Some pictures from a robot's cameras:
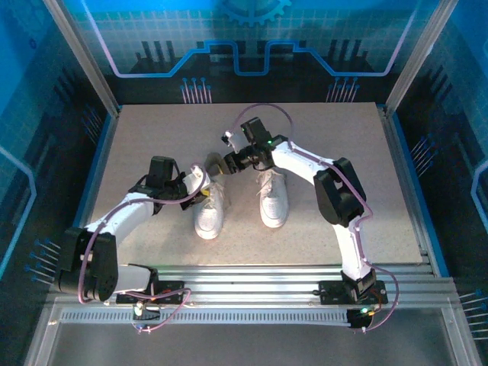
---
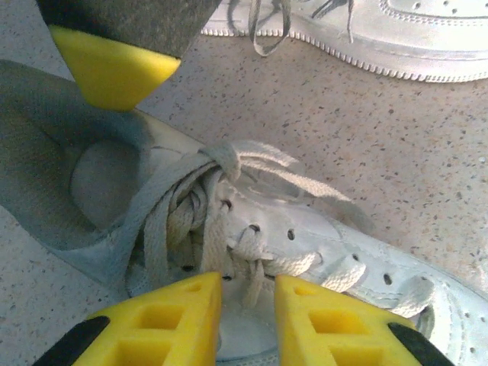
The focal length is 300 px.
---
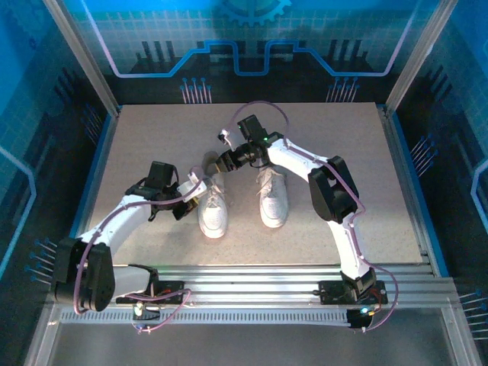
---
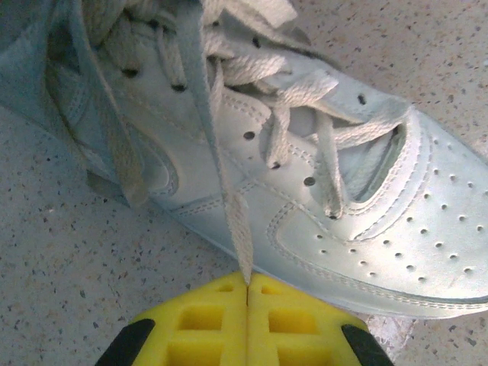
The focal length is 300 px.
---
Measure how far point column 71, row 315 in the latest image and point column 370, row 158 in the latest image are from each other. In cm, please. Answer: 17.7 cm.
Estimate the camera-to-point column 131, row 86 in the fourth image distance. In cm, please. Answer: 7.9 cm.
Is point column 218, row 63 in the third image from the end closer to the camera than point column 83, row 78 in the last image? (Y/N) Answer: N.
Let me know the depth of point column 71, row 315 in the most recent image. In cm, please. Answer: 16.7 cm.
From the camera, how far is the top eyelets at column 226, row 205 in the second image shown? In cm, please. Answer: 9.2 cm.
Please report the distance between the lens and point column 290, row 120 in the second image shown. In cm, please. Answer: 22.0 cm.
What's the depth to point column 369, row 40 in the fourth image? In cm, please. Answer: 17.4 cm.
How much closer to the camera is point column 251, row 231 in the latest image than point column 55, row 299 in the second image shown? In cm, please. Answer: 9.8 cm.
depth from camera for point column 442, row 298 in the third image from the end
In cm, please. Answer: 10.1 cm.
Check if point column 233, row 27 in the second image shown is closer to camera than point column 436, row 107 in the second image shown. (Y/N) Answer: N.
